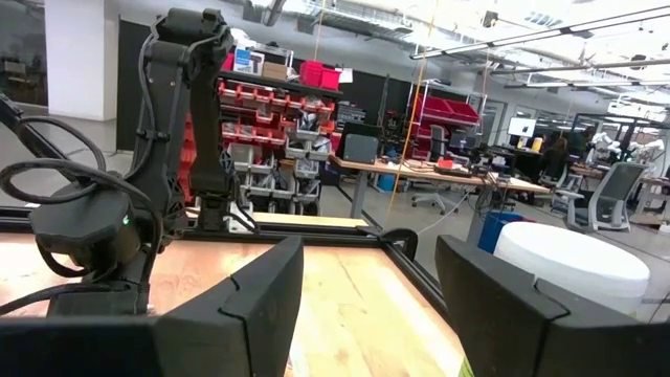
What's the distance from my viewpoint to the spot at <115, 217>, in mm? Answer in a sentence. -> The spot at <115, 217> is at a depth of 272 millimetres.
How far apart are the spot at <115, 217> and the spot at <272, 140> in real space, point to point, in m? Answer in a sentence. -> The distance separating the spot at <115, 217> and the spot at <272, 140> is roughly 2.008 metres.
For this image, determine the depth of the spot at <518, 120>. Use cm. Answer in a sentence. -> The camera sees the spot at <518, 120> at a depth of 508.7 centimetres.
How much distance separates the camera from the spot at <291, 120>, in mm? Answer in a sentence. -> The estimated depth of the spot at <291, 120> from the camera is 2268 millimetres.
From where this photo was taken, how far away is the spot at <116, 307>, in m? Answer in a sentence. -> The estimated depth of the spot at <116, 307> from the camera is 0.258 metres.
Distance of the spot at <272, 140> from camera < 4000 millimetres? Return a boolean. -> true
